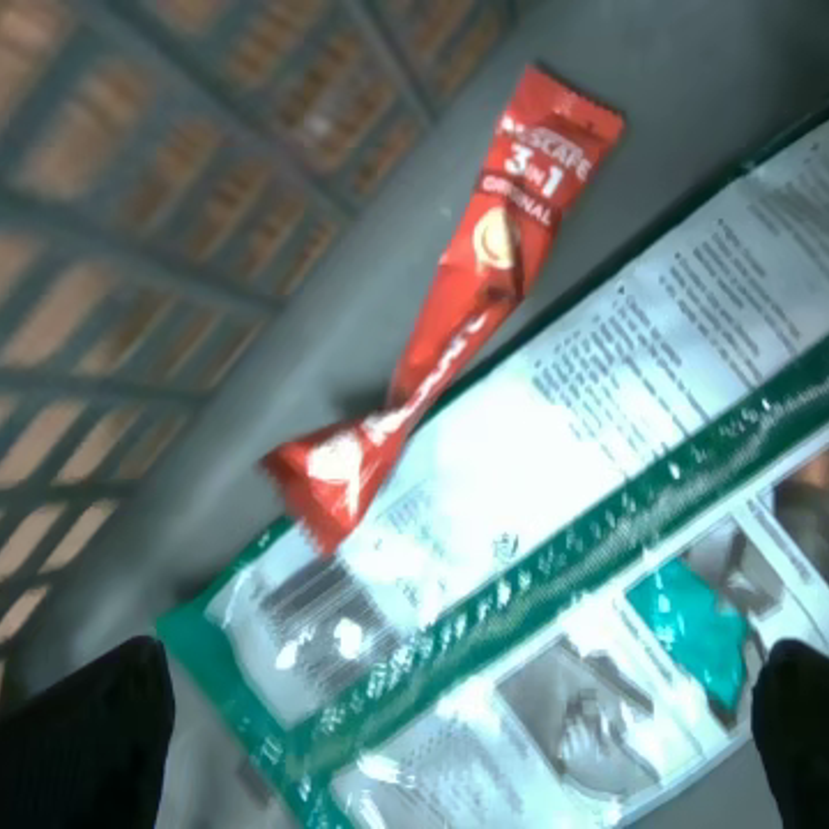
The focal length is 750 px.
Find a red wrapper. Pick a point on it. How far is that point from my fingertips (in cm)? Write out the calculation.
Where the fingertips would meet: at (449, 680), depth ≈ 9.5 cm
Red wrapper: at (556, 137), depth ≈ 21.8 cm
Forward = object depth - fingertip depth = 21.8 - 9.5 = 12.3 cm
Right of the fingertips ≈ 3.0 cm
Down from the fingertips ≈ -11.5 cm
Distance = sqrt(forward^2 + right^2 + down^2) = sqrt(12.3^2 + 3.0^2 + (-11.5)^2) = 17.1 cm
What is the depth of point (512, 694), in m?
0.224
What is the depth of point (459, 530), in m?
0.226
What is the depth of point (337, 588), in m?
0.232
